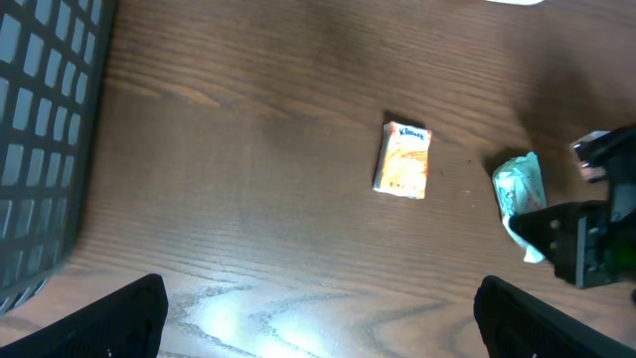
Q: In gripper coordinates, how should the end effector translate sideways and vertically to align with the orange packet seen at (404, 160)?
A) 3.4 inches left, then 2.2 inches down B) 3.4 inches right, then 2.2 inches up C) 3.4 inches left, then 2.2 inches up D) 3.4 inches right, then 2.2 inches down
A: D
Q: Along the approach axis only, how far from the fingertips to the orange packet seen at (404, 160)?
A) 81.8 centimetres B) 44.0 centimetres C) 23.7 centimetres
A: C
